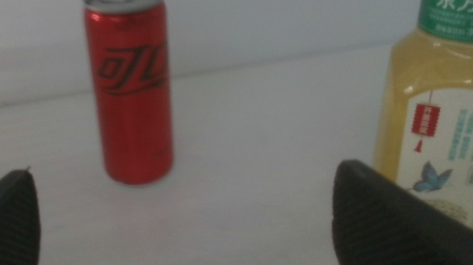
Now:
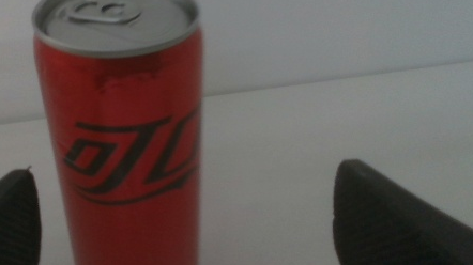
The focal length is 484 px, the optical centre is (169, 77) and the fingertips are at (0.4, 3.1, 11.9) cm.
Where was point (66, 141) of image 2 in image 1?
[99, 63]
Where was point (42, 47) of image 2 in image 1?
[87, 12]
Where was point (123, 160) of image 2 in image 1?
[128, 68]
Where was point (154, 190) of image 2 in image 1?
[144, 85]
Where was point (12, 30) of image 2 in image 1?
[64, 34]
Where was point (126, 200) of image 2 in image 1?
[130, 91]
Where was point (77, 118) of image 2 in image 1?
[105, 46]
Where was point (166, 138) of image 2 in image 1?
[148, 57]
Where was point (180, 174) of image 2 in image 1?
[157, 79]
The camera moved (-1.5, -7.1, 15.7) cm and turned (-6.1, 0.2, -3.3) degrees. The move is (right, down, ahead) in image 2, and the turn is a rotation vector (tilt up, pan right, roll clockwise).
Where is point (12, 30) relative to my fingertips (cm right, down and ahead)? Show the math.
Same point in image 1: (64, 34)
Lens distortion: small
Corrected for the turn = (64, 34) rotated by (6.1, -0.2, 3.3) degrees = (65, -25)
Disparity in y = -25 - 30 = -55 px
Pixels from centre = -25 - 77 = -102 px
Depth = (focal length · move down - pixels from centre · move ahead) / disparity = (484 · (-7.1) - (-102) · 15.7) / (-55) = (-3436.4 - (-1601.4)) / (-55) = -1835 / (-55) = 33.4 cm
Right of the camera = (x - centre x) · depth / focal length = (12 - 169) · 33.4 / 484 = -10.8 cm
Down from the camera = (y - centre y) · depth / focal length = (30 - 77) · 33.4 / 484 = -3.2 cm
Offset = (right, down, depth) - fingertips = (-10.8, -3.2, 33.4) - (0.4, 3.1, 11.9) = (-11.2, -6.3, 21.5) cm
If I closed now, would that point be between the fingertips? no
